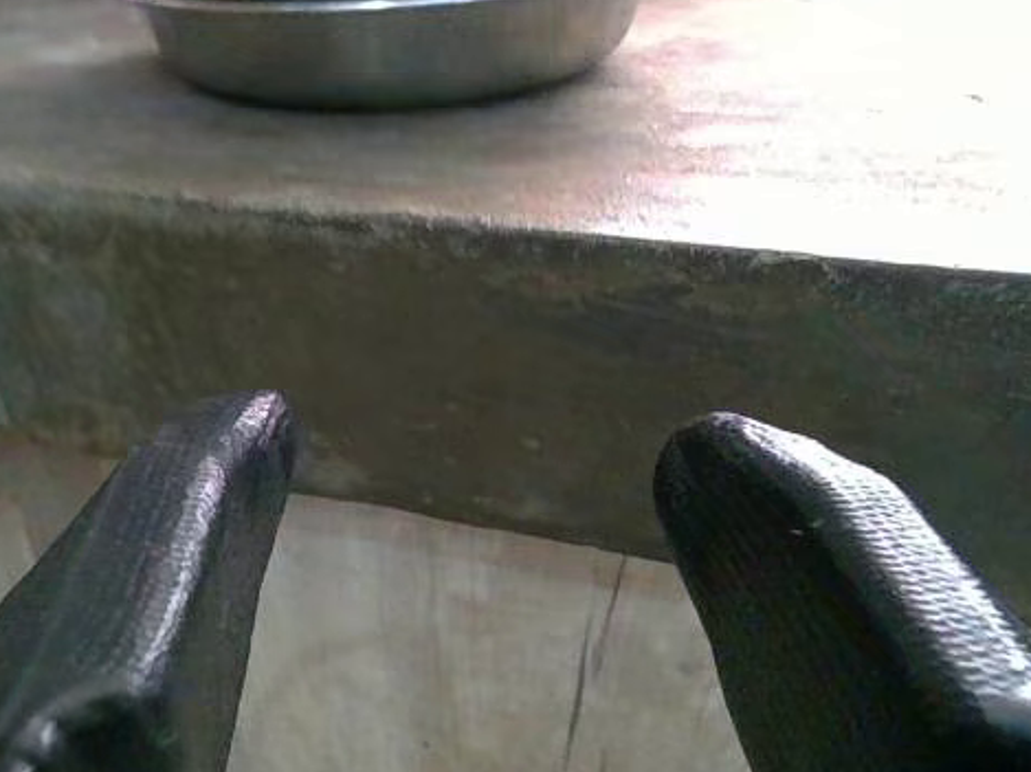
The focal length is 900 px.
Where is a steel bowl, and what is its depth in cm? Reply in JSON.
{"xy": [484, 45], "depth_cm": 22.2}
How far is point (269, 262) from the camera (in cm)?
18.9
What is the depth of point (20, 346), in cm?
22.4
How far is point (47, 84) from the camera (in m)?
0.28
